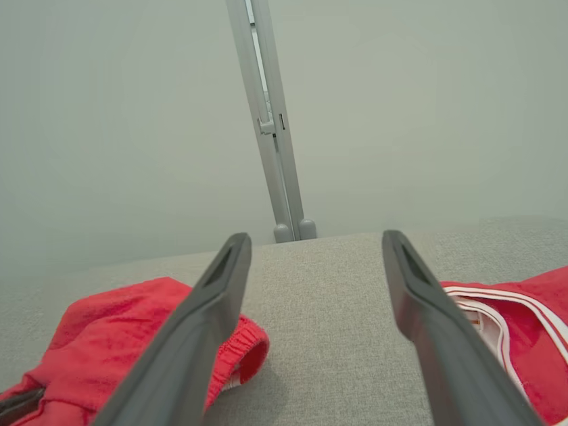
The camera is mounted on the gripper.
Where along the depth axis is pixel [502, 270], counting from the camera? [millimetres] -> 335 millimetres
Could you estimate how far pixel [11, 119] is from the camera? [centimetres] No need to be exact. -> 73 centimetres
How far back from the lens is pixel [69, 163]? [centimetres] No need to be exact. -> 76 centimetres
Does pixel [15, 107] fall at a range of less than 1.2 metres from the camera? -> yep
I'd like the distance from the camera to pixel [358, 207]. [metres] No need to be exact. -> 0.78 metres
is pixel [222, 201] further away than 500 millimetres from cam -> yep
